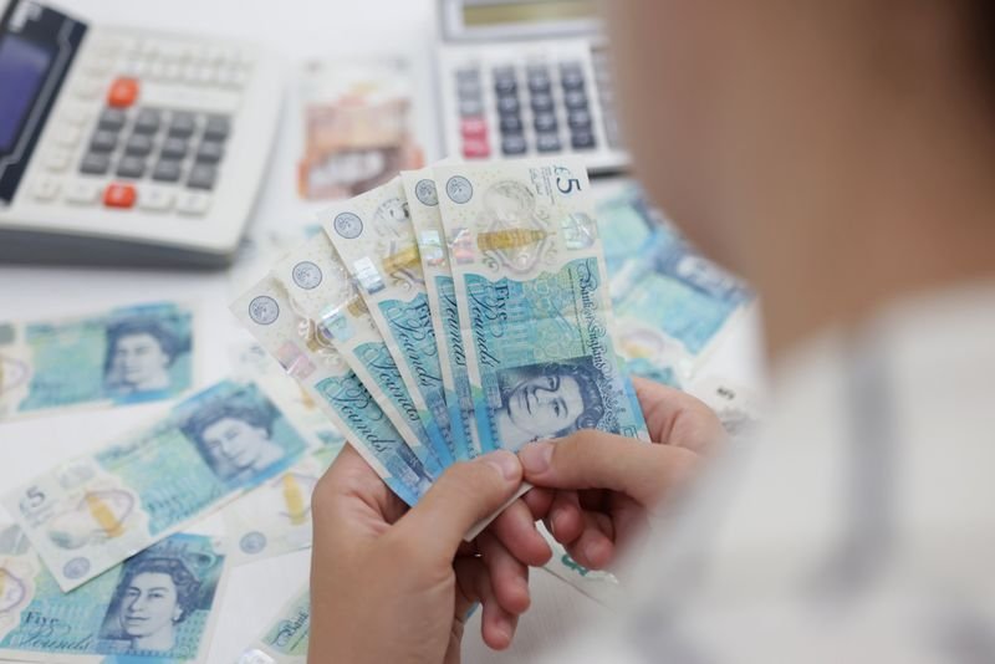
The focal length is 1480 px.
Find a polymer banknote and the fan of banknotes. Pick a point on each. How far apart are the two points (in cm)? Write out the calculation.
Polymer banknote: pixel (534, 302), depth ≈ 59.0 cm
Fan of banknotes: pixel (453, 316), depth ≈ 58.1 cm
Difference across the image ≈ 3.2 cm
Depth difference = 59.0 - 58.1 = 0.9 cm
Total distance = √(difference across the image² + depth difference²) = √(3.2² + 0.9²) = 3.3 cm
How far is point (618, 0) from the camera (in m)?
0.447
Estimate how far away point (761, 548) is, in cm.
41.3
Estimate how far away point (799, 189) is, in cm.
41.9
